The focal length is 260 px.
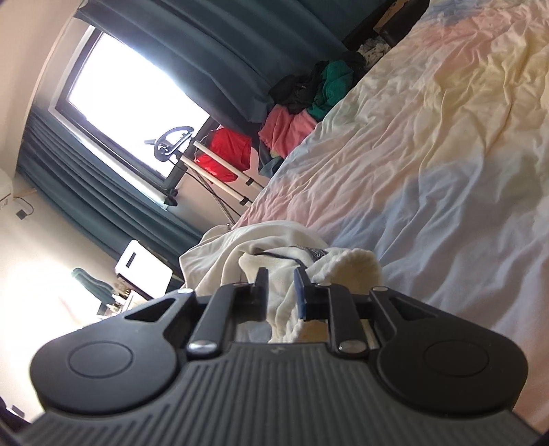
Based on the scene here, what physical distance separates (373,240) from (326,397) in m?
0.294

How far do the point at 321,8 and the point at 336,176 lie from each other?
1.494 metres

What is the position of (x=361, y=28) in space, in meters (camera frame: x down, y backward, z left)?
(-1.210, -1.299, -0.537)

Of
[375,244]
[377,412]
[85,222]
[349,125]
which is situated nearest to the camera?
[377,412]

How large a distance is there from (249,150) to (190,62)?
731 millimetres

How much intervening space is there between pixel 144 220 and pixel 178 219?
28.8cm

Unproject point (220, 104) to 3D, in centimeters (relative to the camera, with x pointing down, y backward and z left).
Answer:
(-68.4, -149.0, 37.3)

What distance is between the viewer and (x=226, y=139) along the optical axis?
1332mm

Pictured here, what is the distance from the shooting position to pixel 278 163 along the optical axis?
4.661 feet

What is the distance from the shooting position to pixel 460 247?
0.645 feet

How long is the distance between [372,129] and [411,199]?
0.237 m

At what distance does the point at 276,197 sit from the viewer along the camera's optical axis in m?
0.628

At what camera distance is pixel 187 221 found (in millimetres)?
1935

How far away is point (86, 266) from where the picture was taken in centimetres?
163.4

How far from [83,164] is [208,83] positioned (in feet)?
3.851

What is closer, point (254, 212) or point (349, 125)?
point (349, 125)

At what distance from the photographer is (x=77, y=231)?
176.4cm

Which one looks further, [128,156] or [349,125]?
[128,156]

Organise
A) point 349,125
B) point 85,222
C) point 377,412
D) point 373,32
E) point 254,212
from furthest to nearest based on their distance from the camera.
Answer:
point 85,222, point 373,32, point 254,212, point 349,125, point 377,412

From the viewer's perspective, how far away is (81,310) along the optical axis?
130.1 centimetres

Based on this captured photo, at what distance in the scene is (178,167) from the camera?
1.814 m

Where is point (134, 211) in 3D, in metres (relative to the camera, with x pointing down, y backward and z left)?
(-0.008, -1.772, 1.130)
